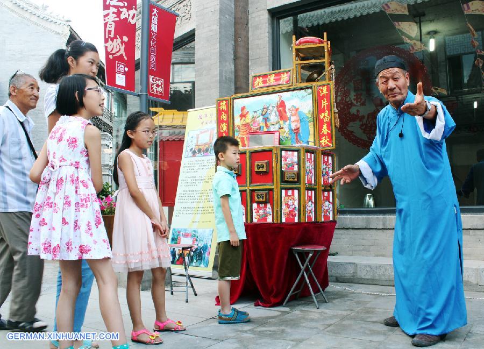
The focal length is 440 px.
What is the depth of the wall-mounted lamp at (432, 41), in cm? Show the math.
Edges: (432, 30), (431, 52)
Real size: about 35.2 cm
Size in pixels = sqrt((432 - 431)^2 + (52 - 30)^2) = 22 px
Depth = focal length * real size / size in pixels = 440 * 35.2 / 22 = 704.0 cm
